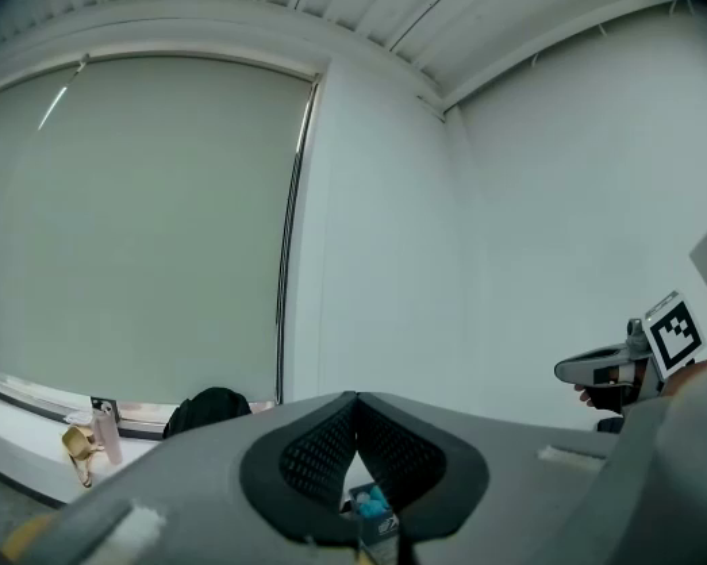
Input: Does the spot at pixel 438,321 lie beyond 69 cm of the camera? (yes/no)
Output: Yes
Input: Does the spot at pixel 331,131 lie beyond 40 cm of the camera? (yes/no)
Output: Yes
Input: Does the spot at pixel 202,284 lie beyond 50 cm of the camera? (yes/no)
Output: Yes
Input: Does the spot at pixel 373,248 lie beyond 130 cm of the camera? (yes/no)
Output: No
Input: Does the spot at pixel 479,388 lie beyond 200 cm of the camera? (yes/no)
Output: No
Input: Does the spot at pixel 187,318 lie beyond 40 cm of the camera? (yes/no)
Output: Yes
